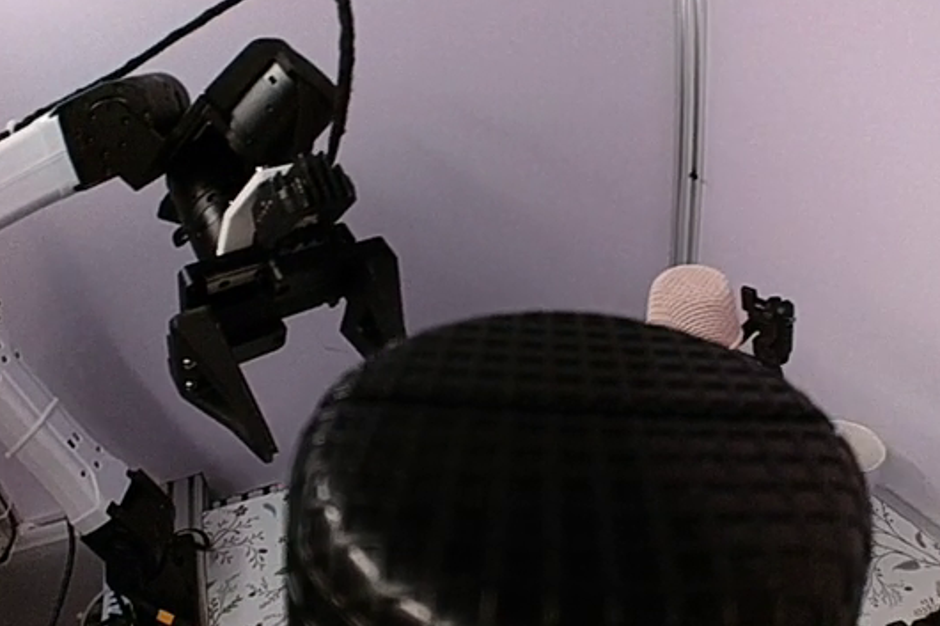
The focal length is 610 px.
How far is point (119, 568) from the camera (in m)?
0.43
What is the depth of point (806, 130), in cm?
63.1
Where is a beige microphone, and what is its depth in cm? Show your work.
Pixel: (690, 295)
Endpoints: (651, 286), (736, 312)
Span in the image = sqrt((736 - 651)^2 + (312 - 286)^2) = 89 px
True span ≈ 4.3 cm
Distance = focal length * true span / span in the image = 610 * 4.3 / 89 = 29.5 cm
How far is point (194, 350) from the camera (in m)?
0.25
